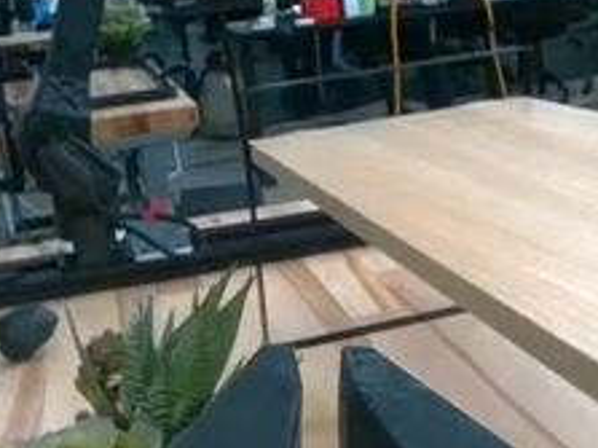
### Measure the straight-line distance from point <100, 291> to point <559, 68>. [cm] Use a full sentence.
The segment joining point <100, 291> and point <559, 68> has a length of 363 centimetres.

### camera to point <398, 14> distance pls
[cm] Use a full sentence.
Seen from the camera, point <398, 14> lies at a depth of 362 centimetres.

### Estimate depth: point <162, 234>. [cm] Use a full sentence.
From where the picture was taken, point <162, 234> is about 79 centimetres away.

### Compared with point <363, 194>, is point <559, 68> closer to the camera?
Nope.

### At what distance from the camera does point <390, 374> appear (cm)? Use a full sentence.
The distance from the camera to point <390, 374> comes out to 10 centimetres.

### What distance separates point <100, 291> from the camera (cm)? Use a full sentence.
Seen from the camera, point <100, 291> lies at a depth of 74 centimetres.

